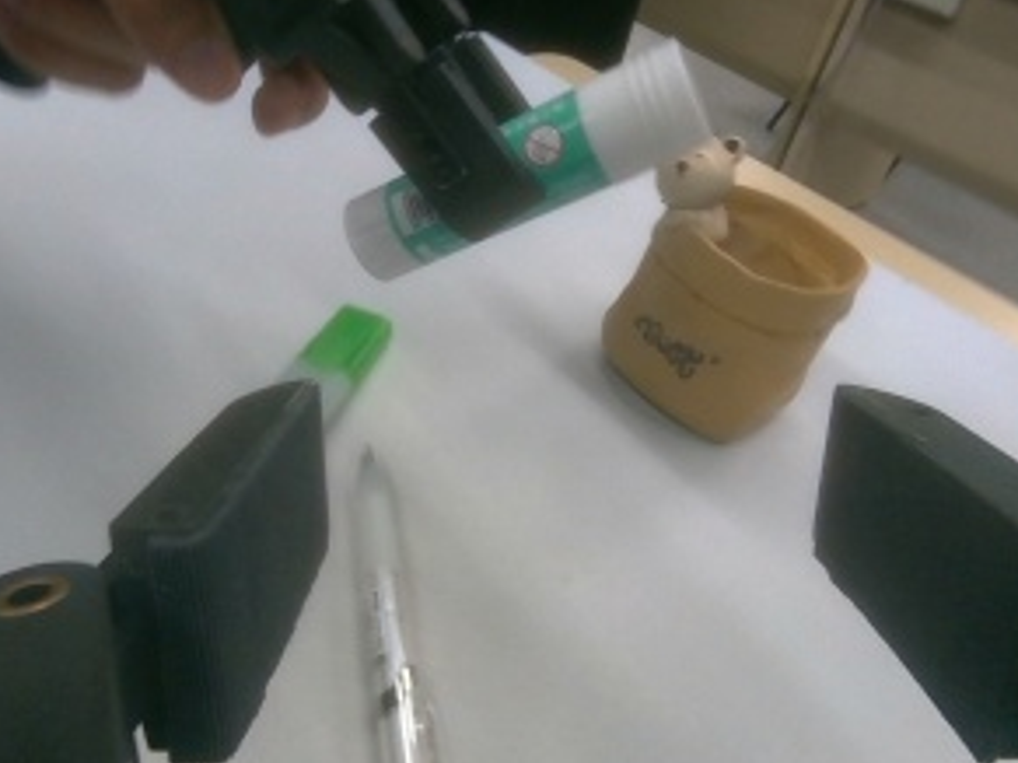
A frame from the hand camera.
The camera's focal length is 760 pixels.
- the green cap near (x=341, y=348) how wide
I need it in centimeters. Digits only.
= 2.4
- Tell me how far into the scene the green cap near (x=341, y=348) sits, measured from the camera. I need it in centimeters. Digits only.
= 28.8
